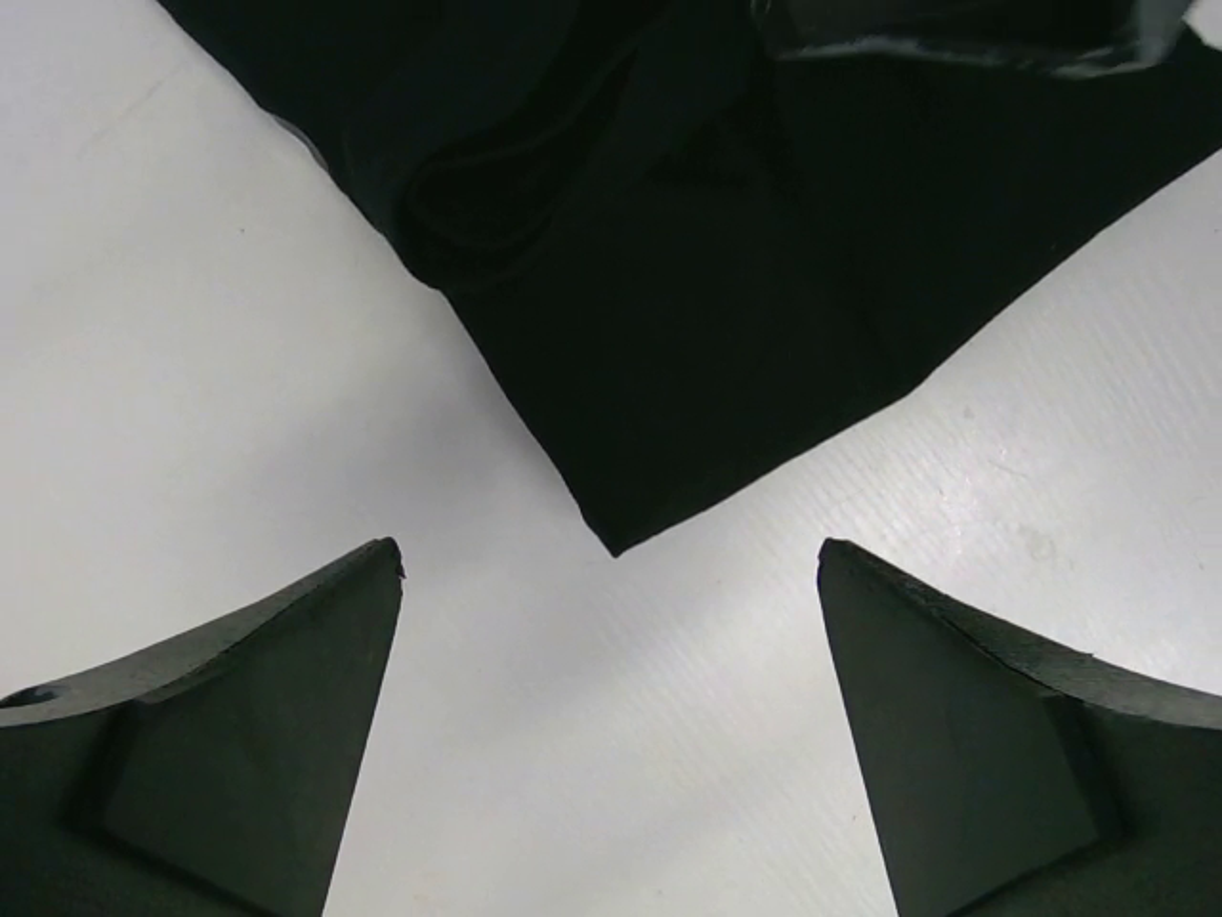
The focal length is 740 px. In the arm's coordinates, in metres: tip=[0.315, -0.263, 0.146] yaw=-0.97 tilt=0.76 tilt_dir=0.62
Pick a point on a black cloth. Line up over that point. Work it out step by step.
Black cloth: at (707, 249)
Where the gripper would land: (616, 501)
Error right in the image ≈ 0.027 m
Error up in the image ≈ 0.077 m
Image right, in the arm's axes = (cos(yaw), sin(yaw)) = (cos(-0.97), sin(-0.97)) = (0.565, -0.825)
Image up, in the arm's axes = (-sin(yaw), cos(yaw)) = (0.825, 0.565)
Move = error right · image right + error up · image up = 0.027 · (0.565, -0.825) + 0.077 · (0.825, 0.565) = (0.079, 0.021) m
New position = tip + move = (0.315, -0.263) + (0.079, 0.021) = (0.394, -0.242) m
Distance to move = √(0.079² + 0.021²) = 0.082 m
Lined up before the move (within 0.02 m)? 0.082 ≥ 0.02, so no
